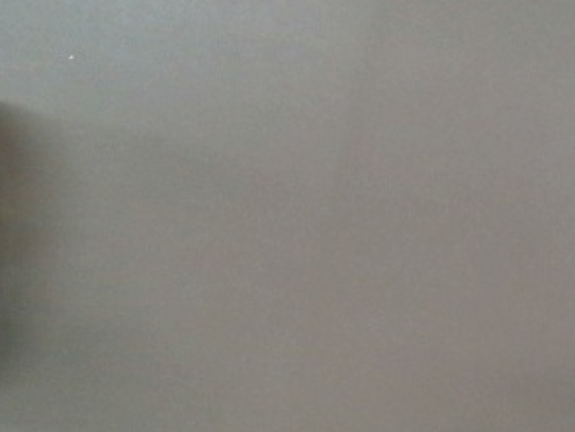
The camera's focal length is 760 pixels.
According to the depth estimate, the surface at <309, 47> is 23.5 inches from the camera.
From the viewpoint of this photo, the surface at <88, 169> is 25.2 inches away.
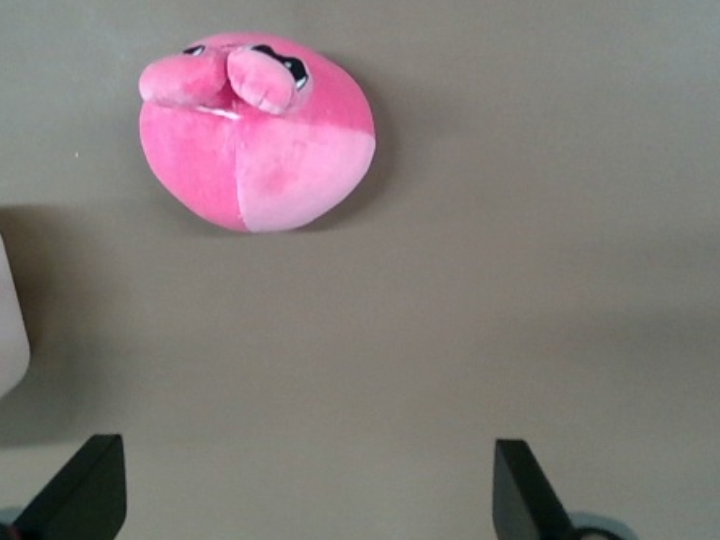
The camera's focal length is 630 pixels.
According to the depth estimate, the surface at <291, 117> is 17.3 inches from the camera.
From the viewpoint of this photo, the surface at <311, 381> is 25.0 inches away.
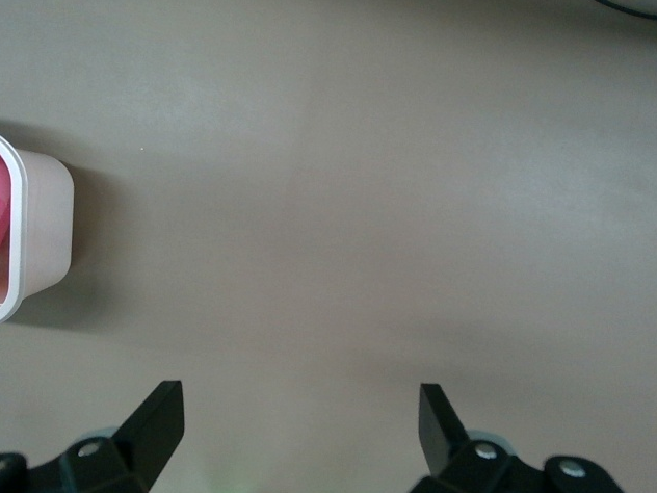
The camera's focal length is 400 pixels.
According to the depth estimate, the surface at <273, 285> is 24.3 inches from the camera.
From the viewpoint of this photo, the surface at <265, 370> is 25.0 inches away.
